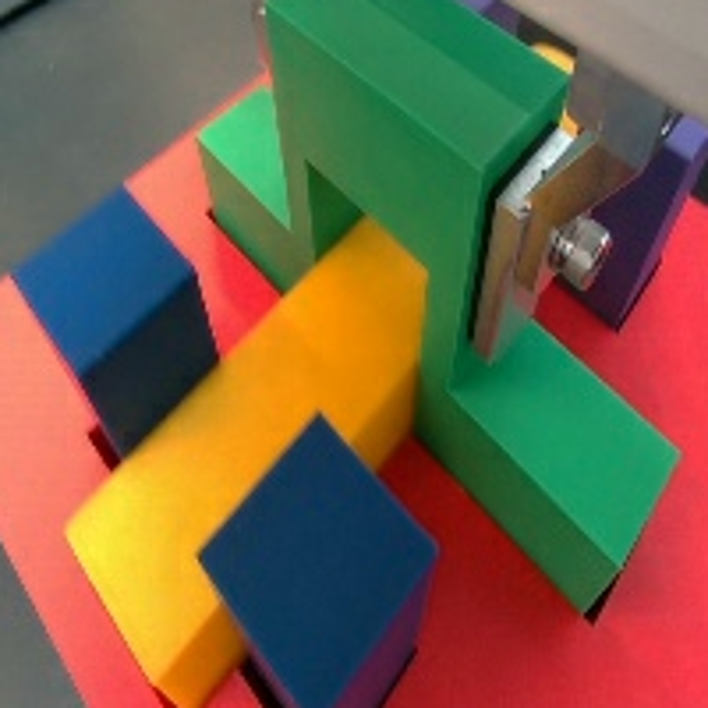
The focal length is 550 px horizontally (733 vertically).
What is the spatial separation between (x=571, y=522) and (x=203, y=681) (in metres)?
0.09

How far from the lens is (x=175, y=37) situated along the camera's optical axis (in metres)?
0.35

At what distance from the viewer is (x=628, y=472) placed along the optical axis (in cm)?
13.0

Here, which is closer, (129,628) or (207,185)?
(129,628)

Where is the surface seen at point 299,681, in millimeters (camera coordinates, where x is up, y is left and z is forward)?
(-38, 8, 86)

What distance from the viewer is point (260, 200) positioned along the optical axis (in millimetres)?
172

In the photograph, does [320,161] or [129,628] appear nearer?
[129,628]

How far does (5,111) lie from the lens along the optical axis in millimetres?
318

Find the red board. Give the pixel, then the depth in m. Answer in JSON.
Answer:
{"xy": [19, 391], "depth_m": 0.175}

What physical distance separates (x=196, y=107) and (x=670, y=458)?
27.8 cm

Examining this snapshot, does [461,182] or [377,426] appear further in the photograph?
[377,426]

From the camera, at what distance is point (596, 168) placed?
0.312 ft

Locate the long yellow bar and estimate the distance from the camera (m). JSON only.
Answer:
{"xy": [263, 426], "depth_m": 0.136}

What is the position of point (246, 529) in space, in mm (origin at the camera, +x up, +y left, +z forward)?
(-23, 19, 97)

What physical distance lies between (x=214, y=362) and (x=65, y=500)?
56 mm

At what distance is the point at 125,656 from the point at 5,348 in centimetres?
9.1

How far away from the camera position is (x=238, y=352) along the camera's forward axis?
0.479 feet

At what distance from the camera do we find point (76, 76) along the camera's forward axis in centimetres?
33.1

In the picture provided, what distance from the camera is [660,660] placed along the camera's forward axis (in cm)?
13.7
